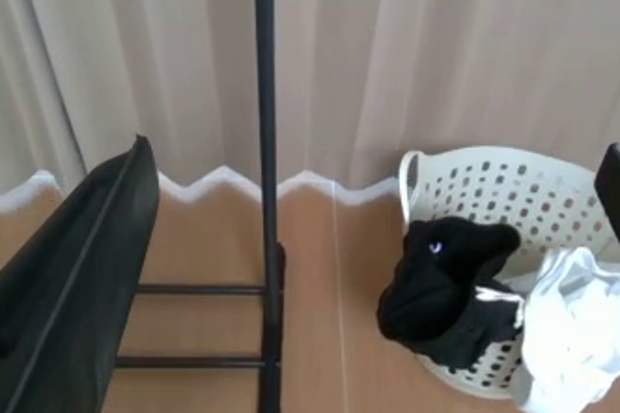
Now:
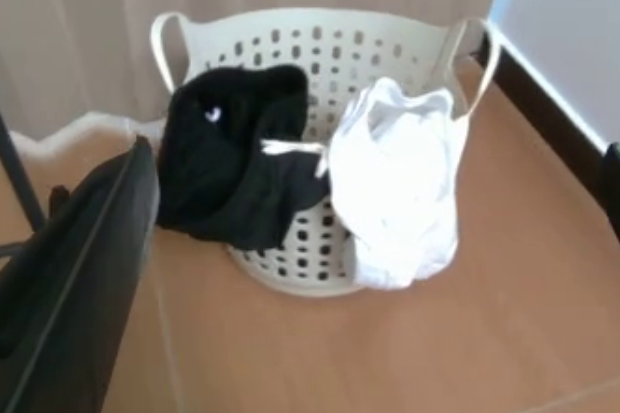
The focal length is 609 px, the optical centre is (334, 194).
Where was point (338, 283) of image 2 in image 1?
[496, 391]
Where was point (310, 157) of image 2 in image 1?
[511, 306]
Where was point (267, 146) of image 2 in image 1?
[480, 293]
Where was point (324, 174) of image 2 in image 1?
[520, 325]
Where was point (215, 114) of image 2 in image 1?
[437, 247]
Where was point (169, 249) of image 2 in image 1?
[356, 317]
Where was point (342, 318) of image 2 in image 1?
out of view
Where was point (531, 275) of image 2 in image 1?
out of view
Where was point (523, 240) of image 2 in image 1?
out of view
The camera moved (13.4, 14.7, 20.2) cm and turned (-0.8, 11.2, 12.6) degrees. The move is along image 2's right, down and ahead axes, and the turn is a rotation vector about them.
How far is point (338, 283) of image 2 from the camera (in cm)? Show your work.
In image 1: (496, 391)
Lens distortion: small
Corrected for the turn = (496, 391) rotated by (0.8, -11.2, -12.6) degrees = (410, 349)
Parallax in x = 410 - 338 = 72 px
Pixels from centre = 410 - 334 = 76 px
Depth = (focal length · move right - pixels from centre · move ahead) / parallax = (609 · 13.4 - 76 · 20.2) / 72 = (8160.6 - 1535.2) / 72 = 6625.4 / 72 = 92.0 cm
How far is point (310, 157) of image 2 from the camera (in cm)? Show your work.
In image 1: (511, 306)
Lens distortion: small
Corrected for the turn = (511, 306) rotated by (0.8, -11.2, -12.6) degrees = (406, 266)
Parallax in y = 266 - 157 = 109 px
Pixels from centre = 266 - 194 = 72 px
Depth = (focal length · move down - pixels from centre · move ahead) / parallax = (609 · 14.7 - 72 · 20.2) / 109 = (8952.3 - 1454.4) / 109 = 7497.9 / 109 = 68.8 cm
